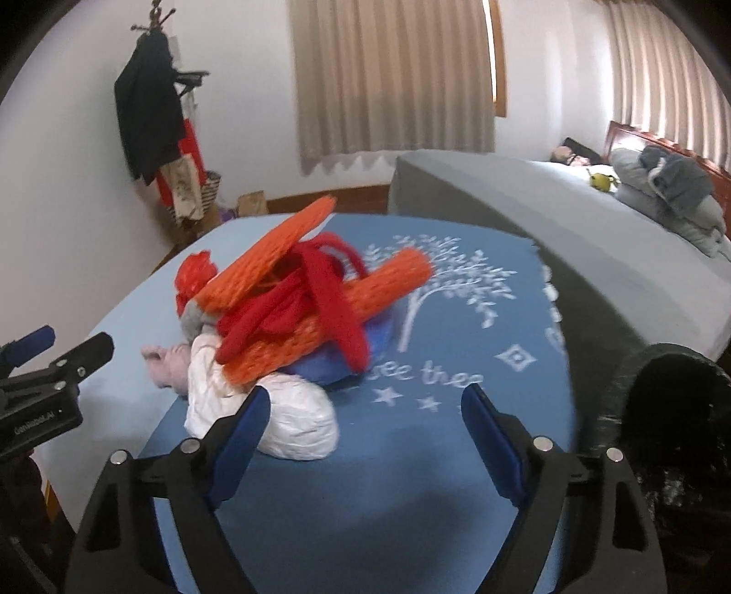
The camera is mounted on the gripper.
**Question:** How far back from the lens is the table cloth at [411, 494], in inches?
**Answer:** 5.3 inches

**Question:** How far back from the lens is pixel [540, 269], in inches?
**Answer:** 12.4 inches

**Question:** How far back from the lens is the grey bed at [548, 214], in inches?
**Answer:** 24.1 inches

